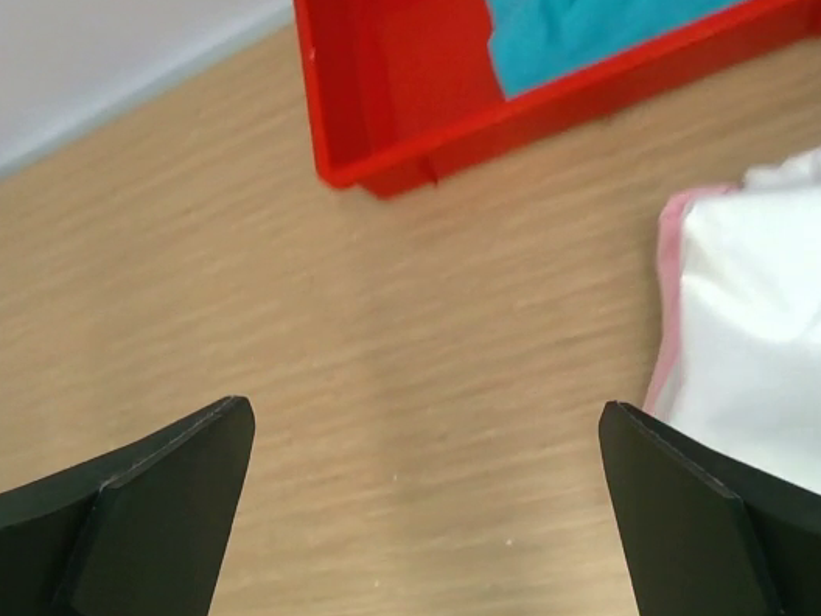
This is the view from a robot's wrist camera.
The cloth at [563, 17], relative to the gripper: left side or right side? Right, as far as I can tell.
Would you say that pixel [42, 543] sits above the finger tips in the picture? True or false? False.
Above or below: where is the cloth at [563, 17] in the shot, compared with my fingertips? The cloth at [563, 17] appears above the fingertips in the shot.
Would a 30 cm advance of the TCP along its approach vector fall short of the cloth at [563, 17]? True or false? True.
